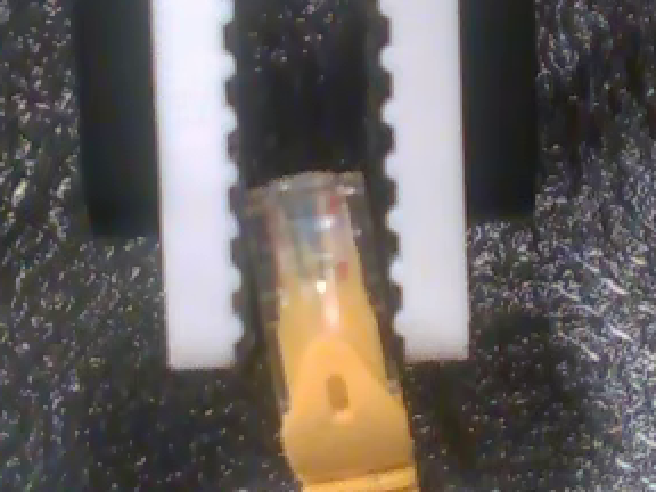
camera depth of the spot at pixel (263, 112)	38 centimeters
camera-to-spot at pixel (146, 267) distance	38 centimeters
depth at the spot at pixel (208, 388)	37 centimeters
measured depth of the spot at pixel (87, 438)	37 centimeters
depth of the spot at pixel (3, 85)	39 centimeters
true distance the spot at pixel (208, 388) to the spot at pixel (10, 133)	9 centimeters
